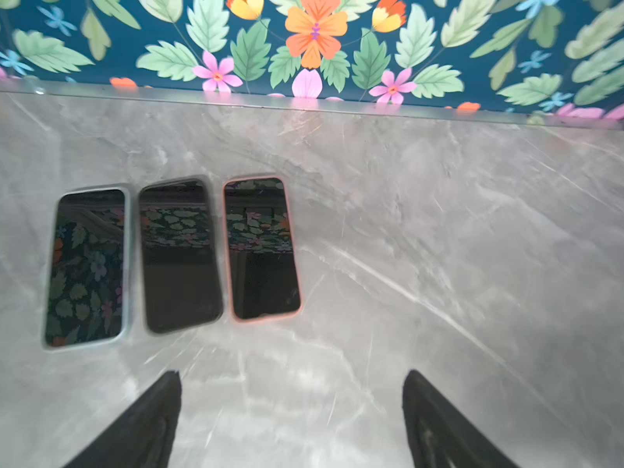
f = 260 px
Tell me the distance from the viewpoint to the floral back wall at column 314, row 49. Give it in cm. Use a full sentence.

The depth of the floral back wall at column 314, row 49 is 32 centimetres.

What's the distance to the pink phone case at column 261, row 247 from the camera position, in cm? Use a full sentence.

The pink phone case at column 261, row 247 has a depth from the camera of 27 centimetres.

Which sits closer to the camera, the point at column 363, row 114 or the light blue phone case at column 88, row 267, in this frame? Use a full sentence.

In the comparison between the point at column 363, row 114 and the light blue phone case at column 88, row 267, the closer to the camera is the light blue phone case at column 88, row 267.

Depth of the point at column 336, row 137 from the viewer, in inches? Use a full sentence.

The point at column 336, row 137 sits 14 inches from the camera.

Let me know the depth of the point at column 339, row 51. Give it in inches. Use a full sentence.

The camera sees the point at column 339, row 51 at a depth of 13 inches.

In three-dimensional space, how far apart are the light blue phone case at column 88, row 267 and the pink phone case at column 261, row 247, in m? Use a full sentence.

Measured point to point, the light blue phone case at column 88, row 267 and the pink phone case at column 261, row 247 are 0.17 metres apart.

